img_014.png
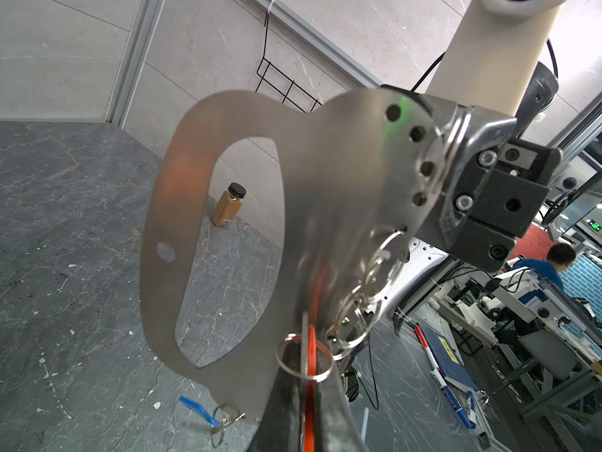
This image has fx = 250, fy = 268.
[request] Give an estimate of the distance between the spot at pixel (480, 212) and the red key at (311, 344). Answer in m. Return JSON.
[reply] {"answer_m": 0.11}
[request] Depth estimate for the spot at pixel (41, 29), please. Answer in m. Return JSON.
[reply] {"answer_m": 0.49}
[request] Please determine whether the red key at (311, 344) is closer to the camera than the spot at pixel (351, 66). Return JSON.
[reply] {"answer": true}
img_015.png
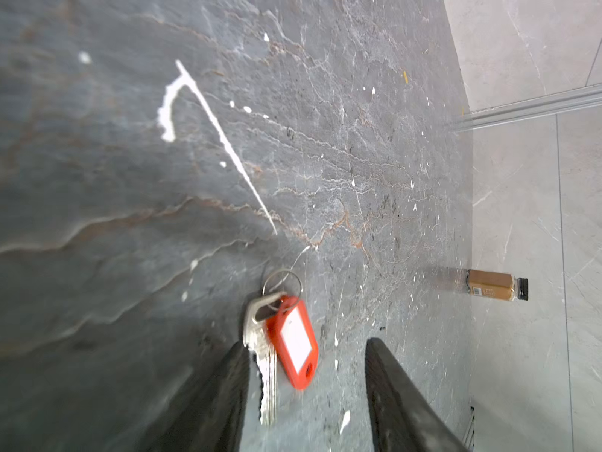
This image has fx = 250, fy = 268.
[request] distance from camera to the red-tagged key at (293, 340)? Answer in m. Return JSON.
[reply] {"answer_m": 0.12}
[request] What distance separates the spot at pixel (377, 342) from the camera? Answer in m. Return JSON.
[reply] {"answer_m": 0.09}
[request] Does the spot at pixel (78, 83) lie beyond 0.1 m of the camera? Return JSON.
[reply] {"answer": false}
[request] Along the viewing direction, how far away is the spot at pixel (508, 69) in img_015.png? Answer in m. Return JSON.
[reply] {"answer_m": 0.54}
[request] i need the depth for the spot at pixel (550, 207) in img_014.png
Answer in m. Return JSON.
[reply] {"answer_m": 0.47}
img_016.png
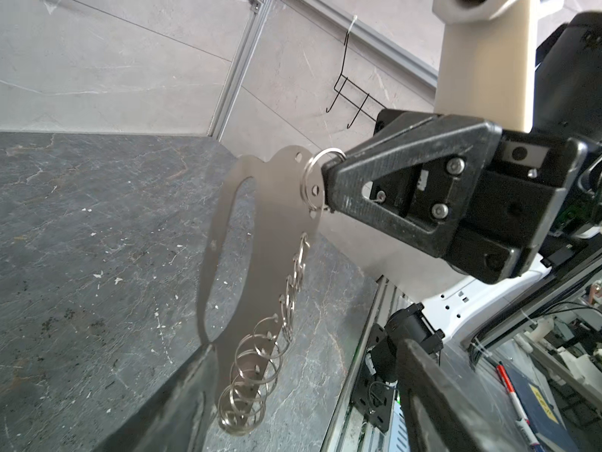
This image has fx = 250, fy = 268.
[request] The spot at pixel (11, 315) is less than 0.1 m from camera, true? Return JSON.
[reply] {"answer": false}
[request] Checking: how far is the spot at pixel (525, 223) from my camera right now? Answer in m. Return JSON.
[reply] {"answer_m": 0.11}
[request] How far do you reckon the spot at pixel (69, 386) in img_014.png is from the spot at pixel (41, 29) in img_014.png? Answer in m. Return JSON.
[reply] {"answer_m": 0.62}
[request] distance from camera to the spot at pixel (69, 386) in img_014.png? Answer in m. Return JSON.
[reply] {"answer_m": 0.29}
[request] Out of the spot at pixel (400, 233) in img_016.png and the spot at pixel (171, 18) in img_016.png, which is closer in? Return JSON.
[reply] {"answer": "spot at pixel (400, 233) in img_016.png"}
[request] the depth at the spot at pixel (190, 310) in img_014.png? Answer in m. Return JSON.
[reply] {"answer_m": 0.44}
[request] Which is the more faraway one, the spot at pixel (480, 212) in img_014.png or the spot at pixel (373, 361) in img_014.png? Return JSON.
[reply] {"answer": "spot at pixel (373, 361) in img_014.png"}
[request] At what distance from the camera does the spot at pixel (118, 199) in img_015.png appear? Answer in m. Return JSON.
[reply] {"answer_m": 0.07}
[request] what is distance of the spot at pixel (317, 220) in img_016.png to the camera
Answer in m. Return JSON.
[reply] {"answer_m": 0.10}
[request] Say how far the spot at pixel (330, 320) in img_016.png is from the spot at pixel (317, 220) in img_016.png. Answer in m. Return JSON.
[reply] {"answer_m": 0.47}
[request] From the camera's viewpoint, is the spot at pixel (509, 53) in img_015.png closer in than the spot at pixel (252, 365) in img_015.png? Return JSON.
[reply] {"answer": false}
